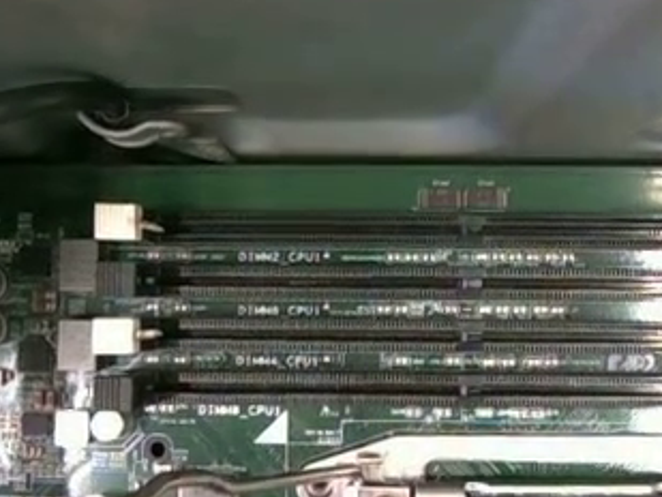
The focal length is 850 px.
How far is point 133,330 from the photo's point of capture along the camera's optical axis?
0.148m

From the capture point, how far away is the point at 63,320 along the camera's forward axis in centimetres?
16.7

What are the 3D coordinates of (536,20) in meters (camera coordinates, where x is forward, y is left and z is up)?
(0.099, -0.024, 0.026)

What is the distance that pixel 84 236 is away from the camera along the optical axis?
0.168 m

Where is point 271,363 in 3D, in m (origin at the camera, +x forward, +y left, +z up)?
(0.165, 0.012, -0.023)

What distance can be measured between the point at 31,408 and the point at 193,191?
0.054m

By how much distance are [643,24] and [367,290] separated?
0.264 ft

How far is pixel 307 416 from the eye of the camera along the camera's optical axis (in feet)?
0.542

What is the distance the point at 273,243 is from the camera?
0.546 ft

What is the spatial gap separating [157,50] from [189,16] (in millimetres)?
15

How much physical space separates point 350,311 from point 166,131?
0.049 metres

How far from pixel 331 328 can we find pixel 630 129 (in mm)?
66

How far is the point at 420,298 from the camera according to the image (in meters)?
0.165

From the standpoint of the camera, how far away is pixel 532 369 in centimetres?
16.4

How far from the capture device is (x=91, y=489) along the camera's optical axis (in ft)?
0.542

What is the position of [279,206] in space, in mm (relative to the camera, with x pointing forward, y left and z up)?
(167, 10, 8)

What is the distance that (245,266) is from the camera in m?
0.166

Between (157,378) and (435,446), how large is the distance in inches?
2.19
